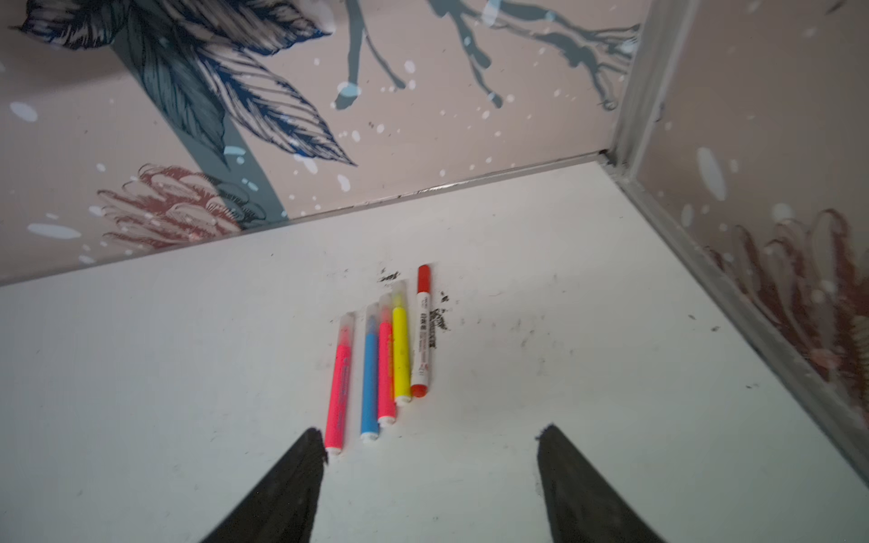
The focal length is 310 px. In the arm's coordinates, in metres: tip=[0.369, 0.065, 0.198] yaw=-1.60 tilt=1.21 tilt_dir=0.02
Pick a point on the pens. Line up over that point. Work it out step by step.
Pens: pixel (385, 367)
Where the gripper would land: (463, 512)
Error right in the image: about -0.069 m
Error up in the image: about 0.110 m
Image right, in the arm's axes = (cos(yaw), sin(yaw)) = (cos(-1.60), sin(-1.60)) = (-0.029, -1.000)
Image up, in the arm's axes = (-sin(yaw), cos(yaw)) = (1.000, -0.029)
Move = error right * image right + error up * image up = -0.069 * (-0.029, -1.000) + 0.110 * (1.000, -0.029) = (0.112, 0.066) m
Goal = tip + move = (0.369, 0.065) + (0.112, 0.066) = (0.481, 0.131) m
Distance to move = sqrt(0.112^2 + 0.066^2) = 0.130 m
Lined up before the move (within 0.02 m)? 0.130 >= 0.02, so no
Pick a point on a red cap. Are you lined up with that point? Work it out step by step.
Red cap: pixel (423, 277)
Where the gripper would land: (463, 512)
Error right in the image: about -0.031 m
Error up in the image: about 0.213 m
Image right, in the arm's axes = (cos(yaw), sin(yaw)) = (cos(-1.60), sin(-1.60)) = (-0.029, -1.000)
Image up, in the arm's axes = (-sin(yaw), cos(yaw)) = (1.000, -0.029)
Move = error right * image right + error up * image up = -0.031 * (-0.029, -1.000) + 0.213 * (1.000, -0.029) = (0.214, 0.025) m
Goal = tip + move = (0.369, 0.065) + (0.214, 0.025) = (0.583, 0.090) m
Distance to move = sqrt(0.214^2 + 0.025^2) = 0.215 m
Lined up (within 0.02 m)? 0.215 >= 0.02, so no
